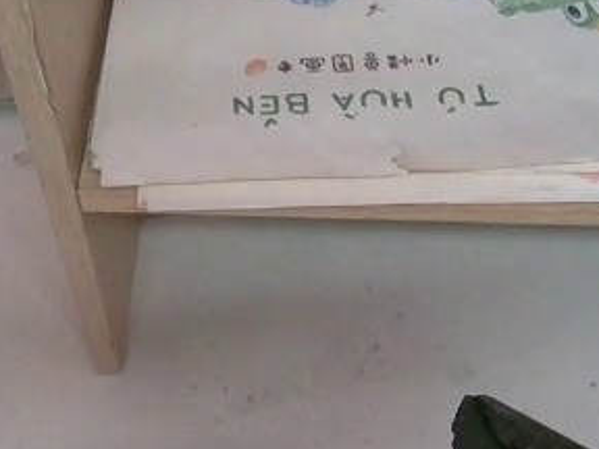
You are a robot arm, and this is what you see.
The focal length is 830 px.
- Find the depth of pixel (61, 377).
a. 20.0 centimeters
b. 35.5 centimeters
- b
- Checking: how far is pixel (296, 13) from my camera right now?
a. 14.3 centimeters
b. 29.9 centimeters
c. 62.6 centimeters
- b
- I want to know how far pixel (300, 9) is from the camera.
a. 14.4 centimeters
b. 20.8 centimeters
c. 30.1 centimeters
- c
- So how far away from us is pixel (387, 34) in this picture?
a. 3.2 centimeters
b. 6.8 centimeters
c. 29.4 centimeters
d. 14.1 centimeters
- c
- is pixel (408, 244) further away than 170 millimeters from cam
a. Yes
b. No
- a
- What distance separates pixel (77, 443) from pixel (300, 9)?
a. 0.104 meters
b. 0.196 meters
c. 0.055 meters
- b
